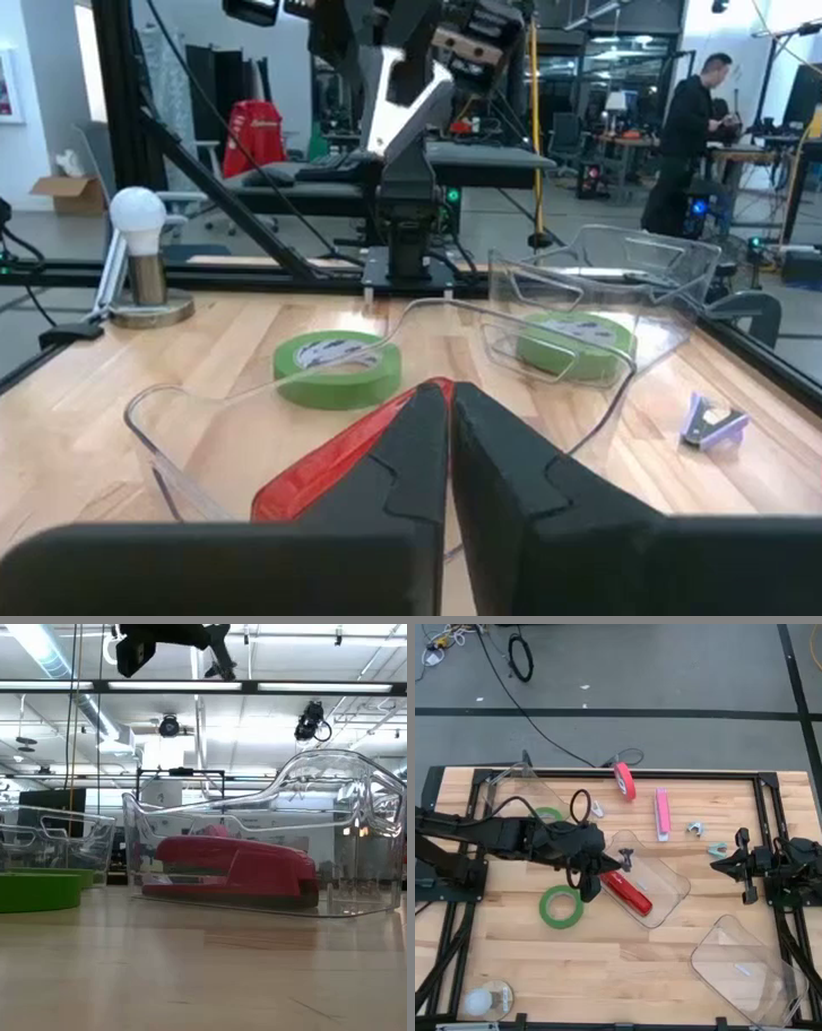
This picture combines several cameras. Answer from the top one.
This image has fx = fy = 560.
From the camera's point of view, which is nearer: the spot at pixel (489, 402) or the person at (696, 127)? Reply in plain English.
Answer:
Depth-wise, of the spot at pixel (489, 402) and the person at (696, 127), the nearer is the spot at pixel (489, 402).
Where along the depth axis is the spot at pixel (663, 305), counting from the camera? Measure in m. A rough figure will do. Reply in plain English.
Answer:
The distance from the camera to the spot at pixel (663, 305) is 0.76 m.
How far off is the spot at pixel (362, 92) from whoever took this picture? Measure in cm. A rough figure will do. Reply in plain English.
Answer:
The spot at pixel (362, 92) is at a depth of 30 cm.
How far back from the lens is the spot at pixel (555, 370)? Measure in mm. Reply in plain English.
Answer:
The distance between the lens and the spot at pixel (555, 370) is 554 mm.
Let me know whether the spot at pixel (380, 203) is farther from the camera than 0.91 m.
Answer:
No
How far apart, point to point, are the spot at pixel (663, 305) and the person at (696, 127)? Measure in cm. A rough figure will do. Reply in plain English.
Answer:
As the crow flies, the spot at pixel (663, 305) to the person at (696, 127) is 413 cm.
